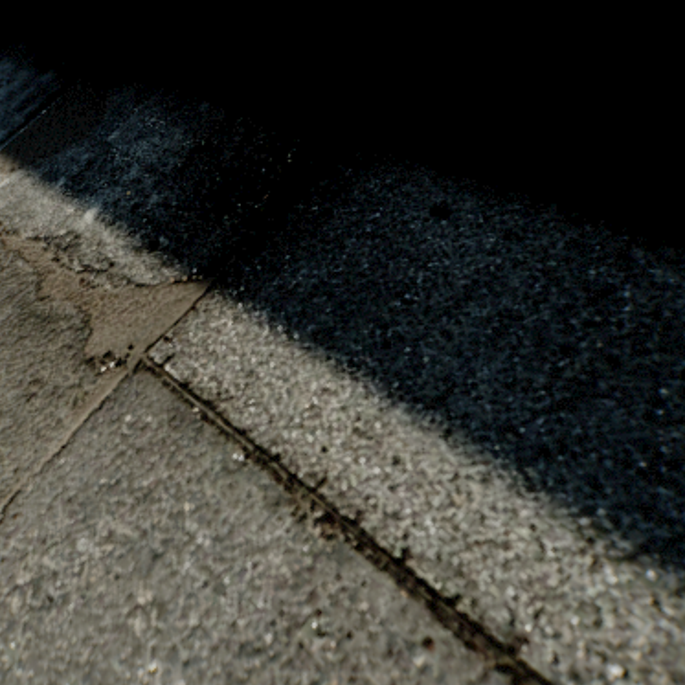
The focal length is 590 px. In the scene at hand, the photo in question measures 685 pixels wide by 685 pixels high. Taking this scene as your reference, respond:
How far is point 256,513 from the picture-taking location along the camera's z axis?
1.59 m

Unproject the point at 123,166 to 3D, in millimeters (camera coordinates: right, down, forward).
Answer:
(-1041, -831, 2708)

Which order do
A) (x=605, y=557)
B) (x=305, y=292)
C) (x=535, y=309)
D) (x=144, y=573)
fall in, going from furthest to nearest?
(x=305, y=292), (x=535, y=309), (x=144, y=573), (x=605, y=557)

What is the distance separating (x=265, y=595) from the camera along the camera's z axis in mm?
1457

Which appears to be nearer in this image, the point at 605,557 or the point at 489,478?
the point at 605,557

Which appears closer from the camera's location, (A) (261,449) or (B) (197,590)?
(B) (197,590)

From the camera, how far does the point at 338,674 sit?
1.32 m

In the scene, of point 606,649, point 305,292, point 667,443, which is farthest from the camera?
point 305,292

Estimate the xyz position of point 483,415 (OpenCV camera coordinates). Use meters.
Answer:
(0.36, 0.19, 1.58)

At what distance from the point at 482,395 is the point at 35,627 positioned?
1.40 metres

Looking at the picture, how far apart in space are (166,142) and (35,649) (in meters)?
2.15

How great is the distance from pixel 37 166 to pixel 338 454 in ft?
7.87

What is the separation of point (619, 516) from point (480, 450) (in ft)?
1.09

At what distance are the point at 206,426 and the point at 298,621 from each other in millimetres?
643

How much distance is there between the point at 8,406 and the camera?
2.05 m

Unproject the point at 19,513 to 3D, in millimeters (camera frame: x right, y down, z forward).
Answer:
(-1044, 551, 1783)

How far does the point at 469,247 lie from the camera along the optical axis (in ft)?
6.24

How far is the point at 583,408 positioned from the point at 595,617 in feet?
1.60

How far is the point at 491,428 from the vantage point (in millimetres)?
1556

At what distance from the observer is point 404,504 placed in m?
1.50

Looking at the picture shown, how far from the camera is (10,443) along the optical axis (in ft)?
6.41

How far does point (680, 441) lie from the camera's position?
143 cm

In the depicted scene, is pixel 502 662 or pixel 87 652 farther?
pixel 87 652
